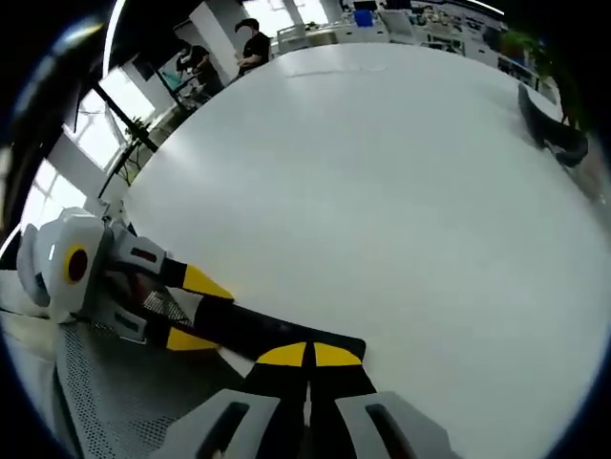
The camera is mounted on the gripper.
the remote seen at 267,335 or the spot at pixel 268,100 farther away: The spot at pixel 268,100
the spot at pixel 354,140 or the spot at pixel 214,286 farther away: The spot at pixel 354,140
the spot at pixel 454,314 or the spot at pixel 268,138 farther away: The spot at pixel 268,138
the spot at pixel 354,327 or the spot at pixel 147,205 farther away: The spot at pixel 147,205
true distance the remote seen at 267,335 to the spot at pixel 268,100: 471 millimetres
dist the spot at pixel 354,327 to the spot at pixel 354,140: 211 millimetres
